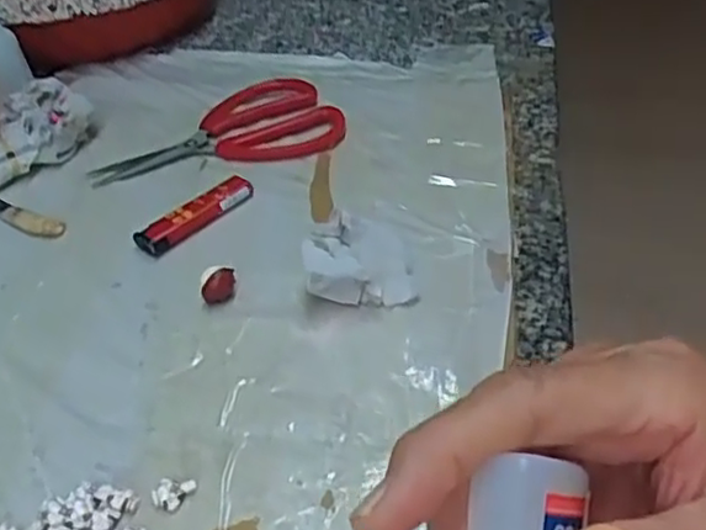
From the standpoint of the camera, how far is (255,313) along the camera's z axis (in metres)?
0.40

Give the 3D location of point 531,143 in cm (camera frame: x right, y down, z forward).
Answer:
(12.1, -8.3, 52.8)

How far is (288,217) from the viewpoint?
0.46 metres

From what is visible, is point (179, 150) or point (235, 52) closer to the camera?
point (179, 150)

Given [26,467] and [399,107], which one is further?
[399,107]

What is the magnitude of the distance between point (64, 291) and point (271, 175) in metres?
0.14

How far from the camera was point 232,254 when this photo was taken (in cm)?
43.0

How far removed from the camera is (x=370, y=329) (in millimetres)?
382

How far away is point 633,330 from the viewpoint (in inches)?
52.81

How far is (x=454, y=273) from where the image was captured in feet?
1.35

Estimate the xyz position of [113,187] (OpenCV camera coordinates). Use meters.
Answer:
(-0.152, -0.049, 0.495)

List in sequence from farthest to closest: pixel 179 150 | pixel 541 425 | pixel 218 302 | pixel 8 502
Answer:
pixel 179 150, pixel 218 302, pixel 8 502, pixel 541 425

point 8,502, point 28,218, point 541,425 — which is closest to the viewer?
point 541,425

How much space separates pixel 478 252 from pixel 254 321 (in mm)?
127

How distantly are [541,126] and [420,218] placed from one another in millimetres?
149

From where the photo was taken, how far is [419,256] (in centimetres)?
41.6

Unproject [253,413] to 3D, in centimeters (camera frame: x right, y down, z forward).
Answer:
(-4.5, 6.7, 34.9)

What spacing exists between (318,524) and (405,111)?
0.32 meters

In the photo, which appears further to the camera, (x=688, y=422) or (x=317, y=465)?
(x=317, y=465)

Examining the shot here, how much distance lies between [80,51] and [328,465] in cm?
47.4

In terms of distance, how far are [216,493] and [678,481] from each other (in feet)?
0.64

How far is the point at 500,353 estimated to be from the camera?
37.1 centimetres

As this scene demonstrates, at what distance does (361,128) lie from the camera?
53.0cm
